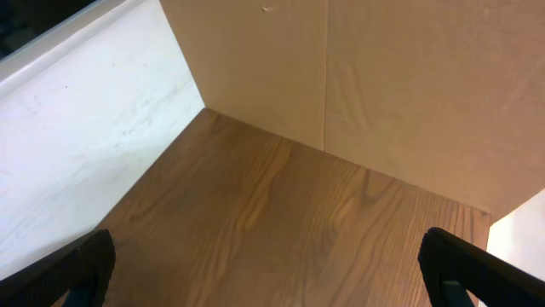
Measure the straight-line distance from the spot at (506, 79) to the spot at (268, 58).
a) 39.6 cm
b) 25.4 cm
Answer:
a)
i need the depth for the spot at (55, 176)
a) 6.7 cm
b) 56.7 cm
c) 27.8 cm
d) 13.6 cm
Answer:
b)
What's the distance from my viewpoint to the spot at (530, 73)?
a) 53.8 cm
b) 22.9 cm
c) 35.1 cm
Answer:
c)
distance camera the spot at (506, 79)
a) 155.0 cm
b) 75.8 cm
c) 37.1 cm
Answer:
c)
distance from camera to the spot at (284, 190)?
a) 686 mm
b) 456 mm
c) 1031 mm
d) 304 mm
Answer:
a)
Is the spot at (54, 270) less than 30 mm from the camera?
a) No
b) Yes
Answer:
a)
